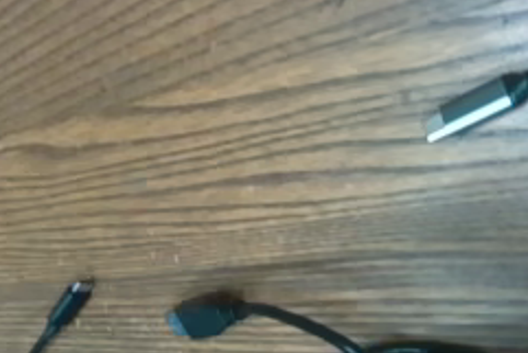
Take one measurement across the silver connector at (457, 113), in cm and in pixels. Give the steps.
Real span ≈ 2.7 cm
Edge pixels: (425, 128), (507, 92)
Span in pixels = √((507 - 425)² + (128 - 92)²) = 90 px
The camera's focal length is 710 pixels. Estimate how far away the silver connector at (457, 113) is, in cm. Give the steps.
Distance from the camera = focal length · real span / span in pixels = 710 · 2.7 / 90 = 21.3 cm
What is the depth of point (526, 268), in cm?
22.5
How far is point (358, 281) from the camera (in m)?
0.259
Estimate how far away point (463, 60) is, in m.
0.223
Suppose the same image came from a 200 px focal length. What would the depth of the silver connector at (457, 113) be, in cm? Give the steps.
Distance from the camera = focal length · real span / span in pixels = 200 · 2.7 / 90 = 6.0 cm
